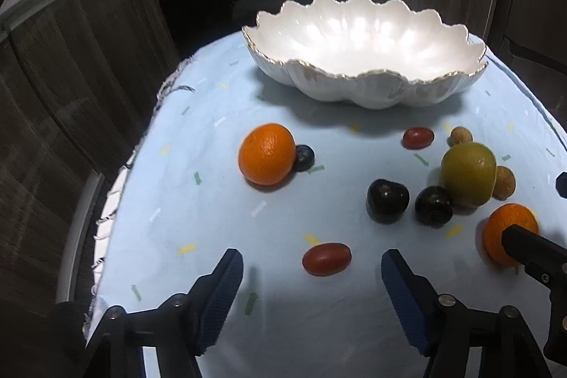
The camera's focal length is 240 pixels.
length the small slippery red fruit at 326,258 please
Give it in inches.

1.2 inches.

Please work out how wide the small slippery red fruit at 326,258 is. Give it in inches.

0.8 inches.

